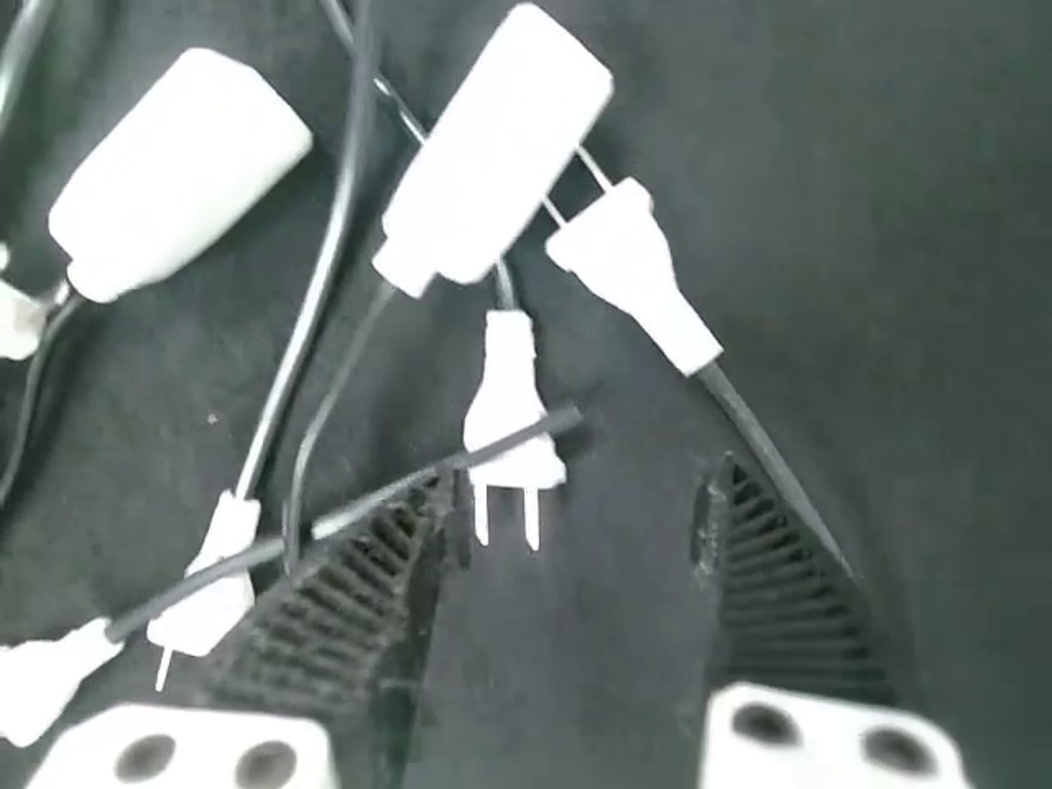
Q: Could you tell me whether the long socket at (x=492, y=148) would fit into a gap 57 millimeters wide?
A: Yes
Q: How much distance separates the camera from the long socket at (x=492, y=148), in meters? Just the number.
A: 0.141
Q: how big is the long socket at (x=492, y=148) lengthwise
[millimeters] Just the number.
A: 50
